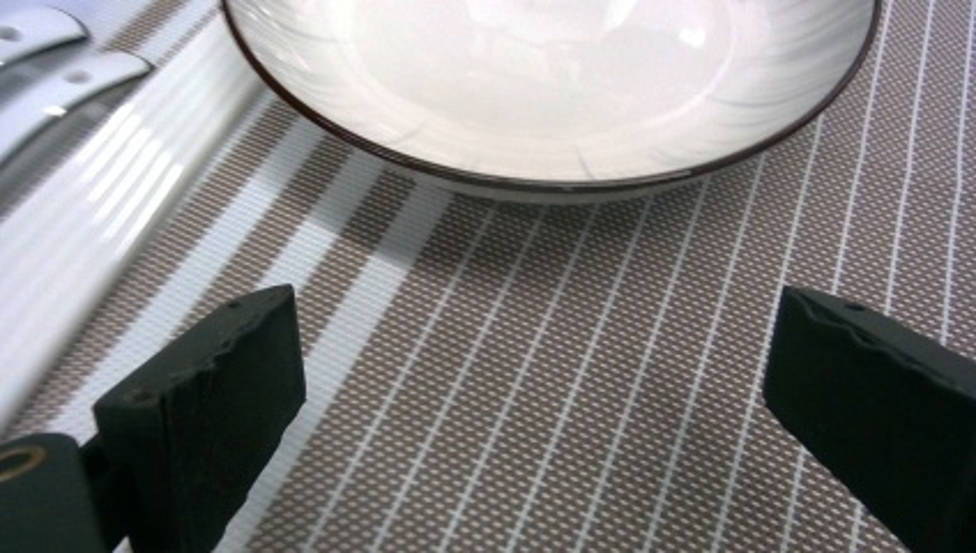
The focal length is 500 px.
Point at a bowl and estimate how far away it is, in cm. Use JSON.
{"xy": [544, 100], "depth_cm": 15.0}
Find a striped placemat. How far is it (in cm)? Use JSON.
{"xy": [532, 418], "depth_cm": 11.5}
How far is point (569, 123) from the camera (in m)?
0.143
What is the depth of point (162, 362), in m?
0.061
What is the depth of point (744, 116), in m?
0.134
